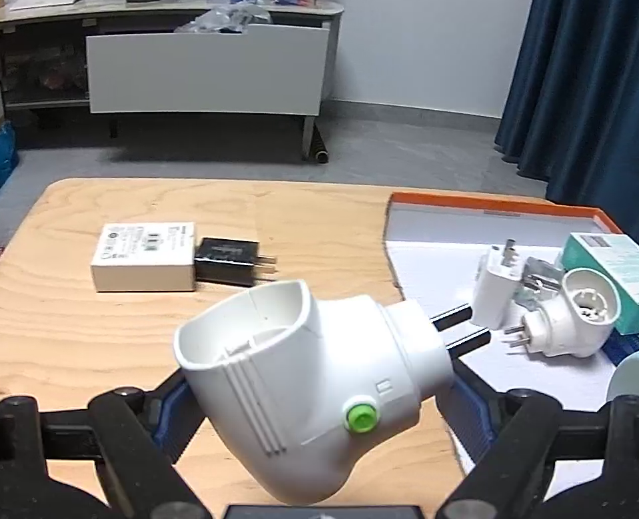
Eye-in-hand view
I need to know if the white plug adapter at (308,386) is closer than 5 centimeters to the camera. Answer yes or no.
no
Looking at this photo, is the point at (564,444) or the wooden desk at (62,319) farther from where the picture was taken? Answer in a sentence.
The wooden desk at (62,319) lies farther out.
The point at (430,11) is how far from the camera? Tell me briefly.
Roughly 152.8 centimeters from the viewpoint.
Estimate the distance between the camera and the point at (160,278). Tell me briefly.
34.4 centimeters from the camera.
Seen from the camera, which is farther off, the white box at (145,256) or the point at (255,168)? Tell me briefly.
Probably the point at (255,168).
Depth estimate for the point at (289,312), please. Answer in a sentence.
It's roughly 12.9 centimeters from the lens.
